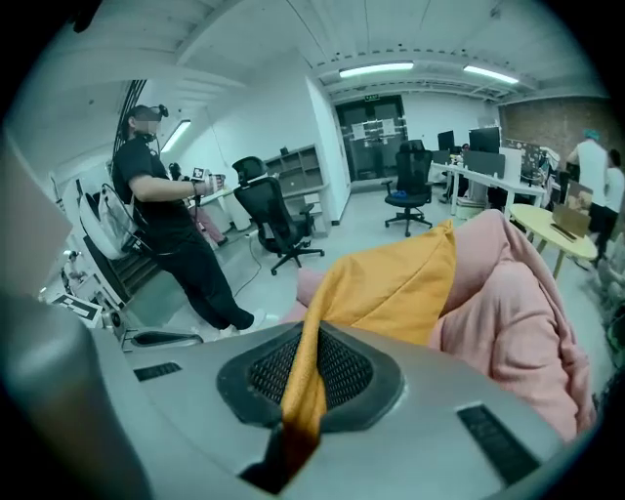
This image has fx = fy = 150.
Q1. If you measured straight from pixel [354, 229] to pixel [382, 157] with a ruler, what would you get? Round it.
A1. 10 feet

Q2. If you stretched a string from pixel [418, 160] straight to pixel [229, 178], how long would it be? Round it.
A2. 10 feet

Q3. Determine whether pixel [229, 275] or pixel [335, 202] is closer to the camera.
A3. pixel [229, 275]

Q4. Which one is more distant from the lens: pixel [229, 178] or pixel [418, 160]?
A4. pixel [229, 178]

Q5. If I drew a straight line from pixel [229, 275] to pixel [335, 202], how long would it be? Round it.
A5. 6 feet

